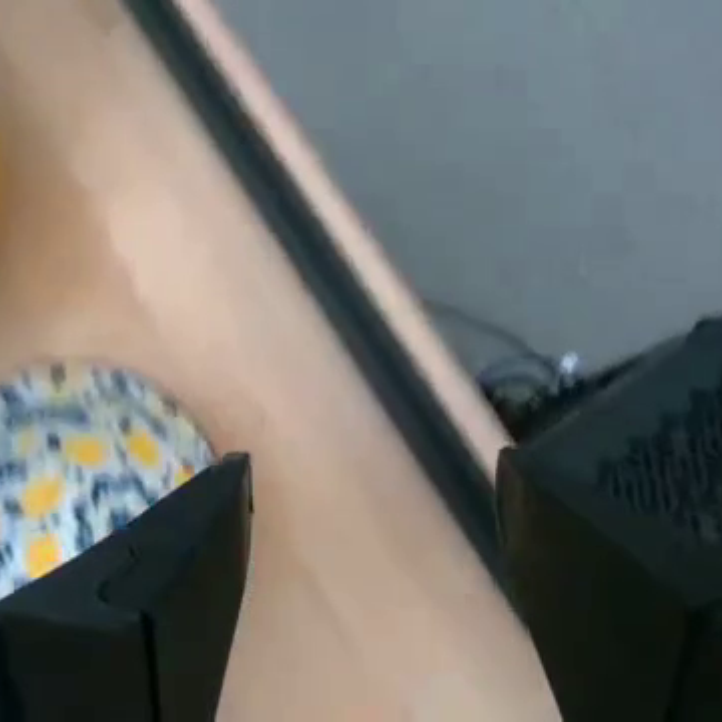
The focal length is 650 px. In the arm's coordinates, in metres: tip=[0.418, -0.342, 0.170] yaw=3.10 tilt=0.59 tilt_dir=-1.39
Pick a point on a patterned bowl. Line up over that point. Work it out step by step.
Patterned bowl: at (73, 444)
Going straight down, the gripper lands at: (390, 490)
Error right in the picture ≈ -0.131 m
Error up in the picture ≈ 0.019 m
Picture right, in the arm's axes = (cos(yaw), sin(yaw)) = (cos(3.10), sin(3.10)) = (-0.999, 0.042)
Picture up, in the arm's axes = (-sin(yaw), cos(yaw)) = (-0.042, -0.999)
Move = error right × picture right + error up × picture up = -0.131 × (-0.999, 0.042) + 0.019 × (-0.042, -0.999) = (0.130, -0.024) m
New position = tip + move = (0.418, -0.342) + (0.130, -0.024) = (0.548, -0.366) m
Distance to move = √(0.130² + (-0.024)²) = 0.132 m
Lined up before moving (within 0.02 m)? 0.132 ≥ 0.02, so no
